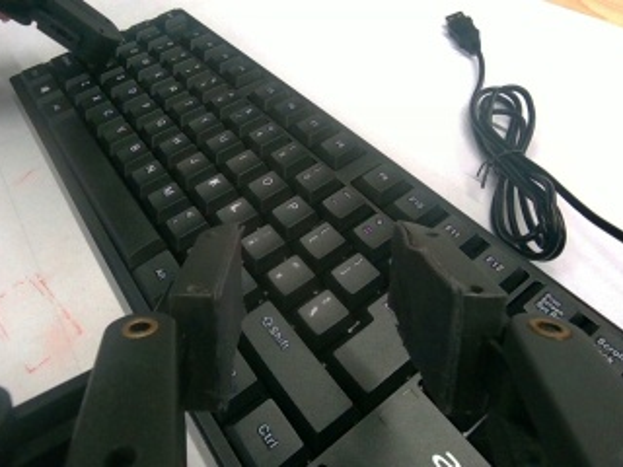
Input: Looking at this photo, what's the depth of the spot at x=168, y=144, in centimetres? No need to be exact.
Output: 20 cm
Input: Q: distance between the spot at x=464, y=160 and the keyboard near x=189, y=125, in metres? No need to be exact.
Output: 0.14 m
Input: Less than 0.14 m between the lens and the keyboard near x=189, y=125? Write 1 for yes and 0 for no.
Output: 0
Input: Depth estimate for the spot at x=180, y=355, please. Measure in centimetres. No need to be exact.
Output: 7 cm
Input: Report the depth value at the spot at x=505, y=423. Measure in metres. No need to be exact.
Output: 0.07 m
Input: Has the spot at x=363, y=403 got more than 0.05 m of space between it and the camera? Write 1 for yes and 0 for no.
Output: 1
